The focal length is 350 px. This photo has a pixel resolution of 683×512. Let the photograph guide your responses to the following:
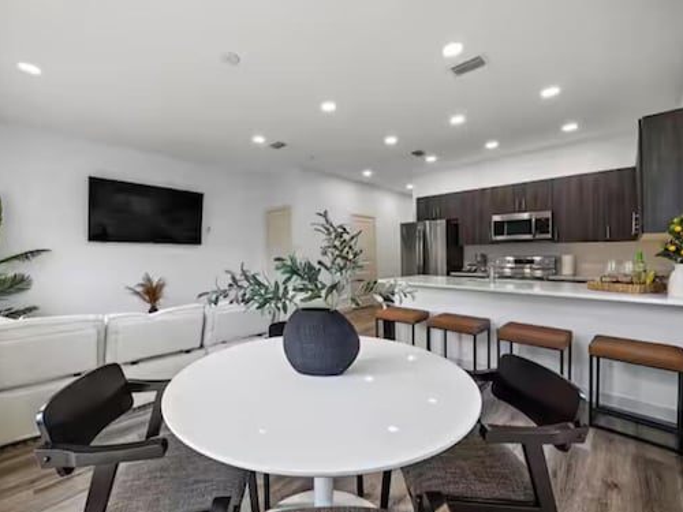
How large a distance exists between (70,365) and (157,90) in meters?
2.43

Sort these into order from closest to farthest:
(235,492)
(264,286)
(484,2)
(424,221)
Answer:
(235,492) < (264,286) < (484,2) < (424,221)

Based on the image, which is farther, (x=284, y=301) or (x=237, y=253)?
(x=237, y=253)

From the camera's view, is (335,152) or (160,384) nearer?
(160,384)

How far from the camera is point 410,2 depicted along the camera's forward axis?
214 cm

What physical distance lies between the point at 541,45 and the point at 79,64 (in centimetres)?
351

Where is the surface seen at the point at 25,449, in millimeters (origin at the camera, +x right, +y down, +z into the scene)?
(-2035, 1247, 2135)

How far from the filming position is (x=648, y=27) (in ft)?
8.05

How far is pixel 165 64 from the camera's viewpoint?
2.74 meters

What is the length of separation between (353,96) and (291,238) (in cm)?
344

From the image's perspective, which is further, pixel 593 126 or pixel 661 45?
pixel 593 126

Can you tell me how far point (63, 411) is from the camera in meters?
1.11

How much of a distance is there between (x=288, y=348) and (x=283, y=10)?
2052 millimetres

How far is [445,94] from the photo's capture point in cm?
336

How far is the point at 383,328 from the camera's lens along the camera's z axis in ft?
13.2

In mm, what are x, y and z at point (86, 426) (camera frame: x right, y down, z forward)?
(-918, 614, 1207)

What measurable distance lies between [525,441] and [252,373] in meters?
0.98

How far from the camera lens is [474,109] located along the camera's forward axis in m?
3.72

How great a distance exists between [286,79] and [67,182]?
340 cm

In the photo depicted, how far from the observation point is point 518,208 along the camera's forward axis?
17.1 feet

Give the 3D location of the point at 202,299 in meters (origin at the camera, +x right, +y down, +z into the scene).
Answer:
(-2.26, 0.71, 5.57)

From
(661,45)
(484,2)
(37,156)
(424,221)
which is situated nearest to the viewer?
(484,2)

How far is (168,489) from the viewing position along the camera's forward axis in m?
1.09
